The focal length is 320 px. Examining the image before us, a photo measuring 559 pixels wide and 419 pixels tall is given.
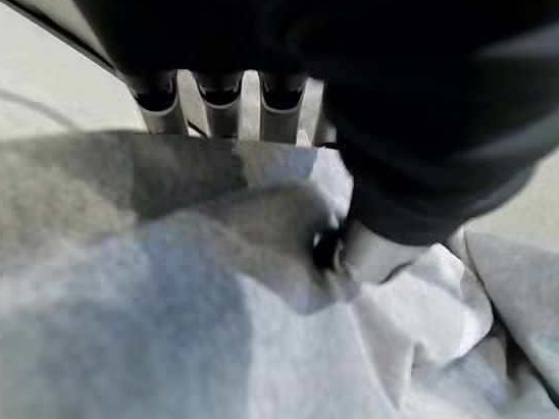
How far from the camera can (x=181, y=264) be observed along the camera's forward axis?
81mm

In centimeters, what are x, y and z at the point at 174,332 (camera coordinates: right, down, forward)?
(-2.3, 2.7, 6.9)

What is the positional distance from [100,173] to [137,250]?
0.93 inches

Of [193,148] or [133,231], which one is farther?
[193,148]

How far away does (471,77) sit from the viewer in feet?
0.145

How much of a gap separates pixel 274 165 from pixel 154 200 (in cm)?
5.1

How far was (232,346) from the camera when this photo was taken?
0.252 feet

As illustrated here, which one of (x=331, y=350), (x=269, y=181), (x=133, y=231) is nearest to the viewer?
(x=133, y=231)

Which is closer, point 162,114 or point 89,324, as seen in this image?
point 89,324

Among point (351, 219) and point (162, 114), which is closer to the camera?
point (351, 219)

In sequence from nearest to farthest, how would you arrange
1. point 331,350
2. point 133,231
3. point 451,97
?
point 451,97 → point 133,231 → point 331,350

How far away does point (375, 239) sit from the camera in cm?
8.6

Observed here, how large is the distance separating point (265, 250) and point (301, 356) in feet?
0.113

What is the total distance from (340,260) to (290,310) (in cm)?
2.9

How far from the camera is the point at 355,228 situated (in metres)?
0.090

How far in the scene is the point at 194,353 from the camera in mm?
67

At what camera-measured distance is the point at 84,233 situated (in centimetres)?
7.2

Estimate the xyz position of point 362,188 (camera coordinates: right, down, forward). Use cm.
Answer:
(1.8, -0.5, 7.3)

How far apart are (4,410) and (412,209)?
7.7cm

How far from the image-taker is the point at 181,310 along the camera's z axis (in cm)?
7.4

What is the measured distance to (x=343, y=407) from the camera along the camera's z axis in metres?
0.089

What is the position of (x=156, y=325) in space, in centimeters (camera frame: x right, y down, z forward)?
(-2.7, 2.5, 6.7)

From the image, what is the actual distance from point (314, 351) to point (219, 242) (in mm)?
44
